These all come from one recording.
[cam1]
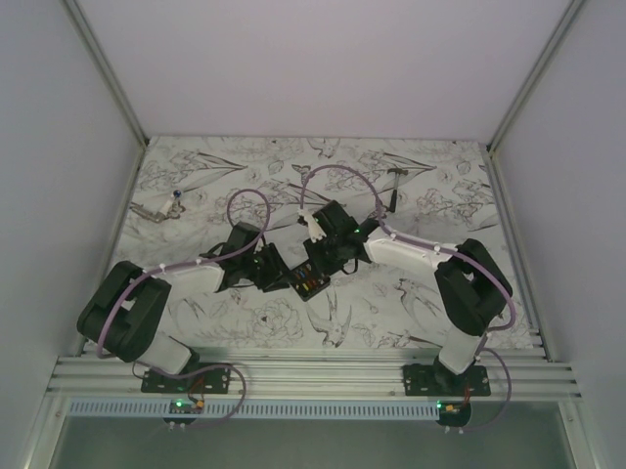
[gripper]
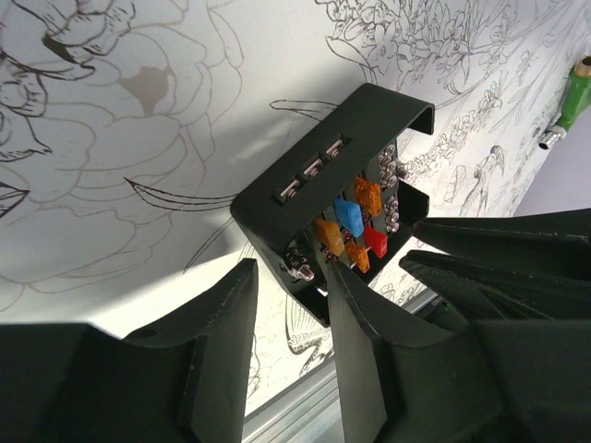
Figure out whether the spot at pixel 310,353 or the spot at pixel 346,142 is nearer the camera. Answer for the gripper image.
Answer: the spot at pixel 346,142
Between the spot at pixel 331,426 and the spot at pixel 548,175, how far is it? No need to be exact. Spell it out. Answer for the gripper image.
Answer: fifty-three centimetres
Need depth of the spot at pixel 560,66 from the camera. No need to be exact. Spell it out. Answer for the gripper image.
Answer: thirty-seven centimetres
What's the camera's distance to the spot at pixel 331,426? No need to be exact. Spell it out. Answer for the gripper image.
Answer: forty-four centimetres
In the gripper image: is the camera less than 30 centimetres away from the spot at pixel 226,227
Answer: yep
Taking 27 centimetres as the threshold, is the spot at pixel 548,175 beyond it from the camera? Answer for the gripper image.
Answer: yep
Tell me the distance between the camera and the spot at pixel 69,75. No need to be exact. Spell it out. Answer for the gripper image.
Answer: eight centimetres
